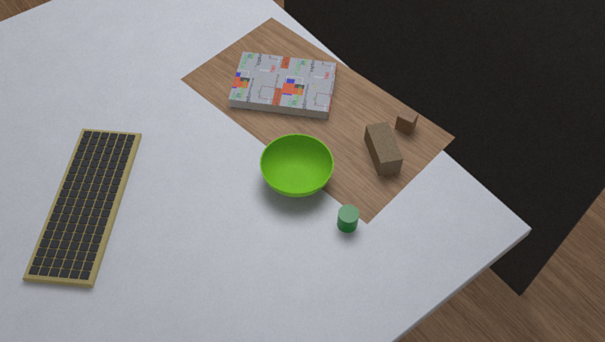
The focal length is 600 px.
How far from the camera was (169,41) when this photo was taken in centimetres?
148.2

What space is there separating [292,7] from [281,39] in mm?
686

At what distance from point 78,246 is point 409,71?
1062mm

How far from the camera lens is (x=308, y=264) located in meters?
1.14

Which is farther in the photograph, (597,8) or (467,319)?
(467,319)

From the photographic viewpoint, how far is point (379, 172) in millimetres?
1246

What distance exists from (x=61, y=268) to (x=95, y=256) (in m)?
0.06

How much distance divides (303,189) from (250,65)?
352mm

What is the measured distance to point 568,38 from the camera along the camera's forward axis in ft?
4.13

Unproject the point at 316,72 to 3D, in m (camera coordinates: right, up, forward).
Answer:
(0.032, 0.229, 1.391)

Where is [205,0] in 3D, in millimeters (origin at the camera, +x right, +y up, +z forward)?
(-255, 448, 1574)

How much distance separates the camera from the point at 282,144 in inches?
49.62

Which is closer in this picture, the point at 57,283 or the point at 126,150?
the point at 57,283

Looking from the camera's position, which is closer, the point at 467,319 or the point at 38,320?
the point at 38,320

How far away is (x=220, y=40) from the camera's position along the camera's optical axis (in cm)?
148.6

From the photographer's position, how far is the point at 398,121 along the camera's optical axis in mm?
1306

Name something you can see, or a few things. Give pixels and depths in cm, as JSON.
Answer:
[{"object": "cylinder", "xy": [347, 218], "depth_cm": 115.1}, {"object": "keyboard", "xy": [84, 209], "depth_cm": 117.9}, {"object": "box", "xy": [383, 149], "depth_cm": 123.9}, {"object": "block", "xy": [406, 121], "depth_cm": 129.2}]

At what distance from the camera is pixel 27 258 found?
1135mm
